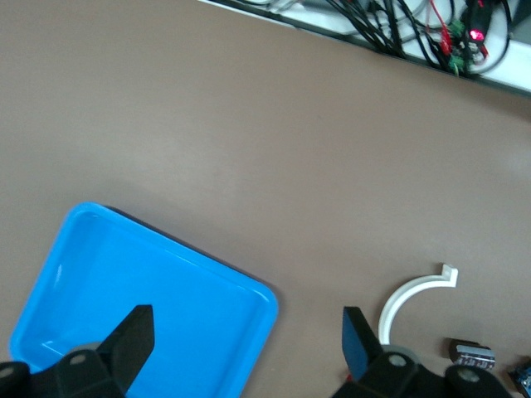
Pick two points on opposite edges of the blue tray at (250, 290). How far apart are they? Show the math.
True size ~ 33.4 cm
Edge pixels: (39, 275), (250, 373)
Apparent size = sqrt((250 - 39)**2 + (373 - 275)**2) = 233 px
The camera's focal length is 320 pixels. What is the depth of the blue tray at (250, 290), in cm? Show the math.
Distance from the camera = focal length * true size / apparent size = 320 * 33.4 / 233 = 45.9 cm
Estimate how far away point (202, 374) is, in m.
0.47
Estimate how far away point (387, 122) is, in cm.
47.1
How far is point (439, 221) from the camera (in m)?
0.46
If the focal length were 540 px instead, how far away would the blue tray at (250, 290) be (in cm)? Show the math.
Distance from the camera = focal length * true size / apparent size = 540 * 33.4 / 233 = 77.4 cm
